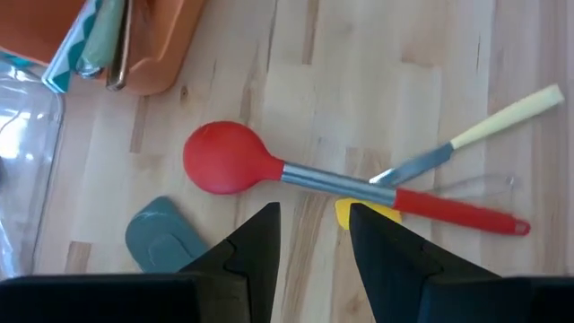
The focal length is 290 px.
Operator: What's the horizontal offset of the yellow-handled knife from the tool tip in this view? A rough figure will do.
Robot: 18 cm to the right
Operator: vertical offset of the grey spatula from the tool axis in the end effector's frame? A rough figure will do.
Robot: 10 cm down
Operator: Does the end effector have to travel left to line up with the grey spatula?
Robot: yes
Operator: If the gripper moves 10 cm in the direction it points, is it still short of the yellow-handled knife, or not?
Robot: yes
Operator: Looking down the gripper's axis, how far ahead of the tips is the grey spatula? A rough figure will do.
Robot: 14 cm
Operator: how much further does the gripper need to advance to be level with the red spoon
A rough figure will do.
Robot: 13 cm
